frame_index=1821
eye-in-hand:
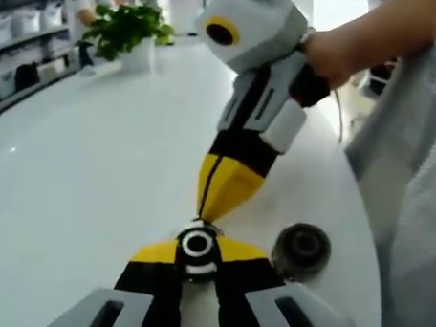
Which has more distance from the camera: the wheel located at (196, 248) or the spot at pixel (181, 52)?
the spot at pixel (181, 52)

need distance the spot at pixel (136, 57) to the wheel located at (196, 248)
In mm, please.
around 764 mm

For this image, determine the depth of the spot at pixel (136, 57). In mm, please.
around 656 mm

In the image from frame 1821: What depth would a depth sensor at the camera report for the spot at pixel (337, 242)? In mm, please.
around 139 mm

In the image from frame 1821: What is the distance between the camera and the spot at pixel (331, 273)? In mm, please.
around 119 mm

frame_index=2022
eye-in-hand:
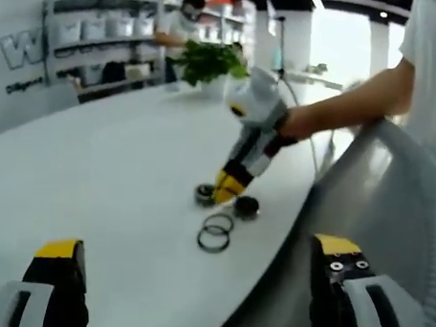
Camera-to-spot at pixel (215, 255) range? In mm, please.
around 250 mm

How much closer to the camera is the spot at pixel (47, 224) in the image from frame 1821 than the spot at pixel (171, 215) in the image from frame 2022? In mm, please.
165 mm

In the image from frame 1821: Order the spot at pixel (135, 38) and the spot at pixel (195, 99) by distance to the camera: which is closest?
the spot at pixel (195, 99)

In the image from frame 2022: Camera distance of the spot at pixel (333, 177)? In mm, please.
around 349 mm

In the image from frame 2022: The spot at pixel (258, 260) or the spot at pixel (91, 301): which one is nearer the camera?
the spot at pixel (91, 301)

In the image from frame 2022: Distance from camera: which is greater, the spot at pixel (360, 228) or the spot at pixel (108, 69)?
the spot at pixel (108, 69)

